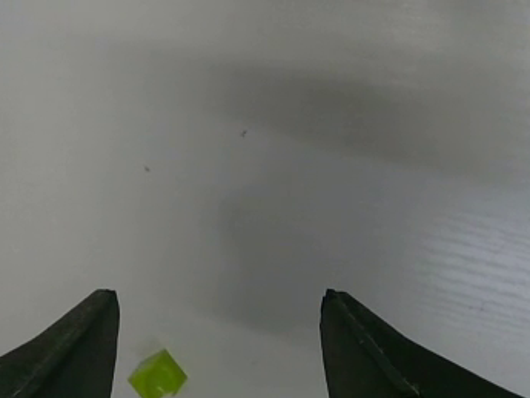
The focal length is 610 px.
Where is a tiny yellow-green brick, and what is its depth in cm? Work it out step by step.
Pixel: (159, 377)
Edges: (138, 392), (177, 362)
Span in the image = √((177 − 138)² + (392 − 362)²) = 49 px
Real span ≈ 2.0 cm
Distance = focal length × real span ÷ span in the image = 610 × 2.0 ÷ 49 = 24.9 cm
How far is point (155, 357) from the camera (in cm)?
24.9
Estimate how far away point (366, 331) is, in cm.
11.2
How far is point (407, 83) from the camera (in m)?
0.179
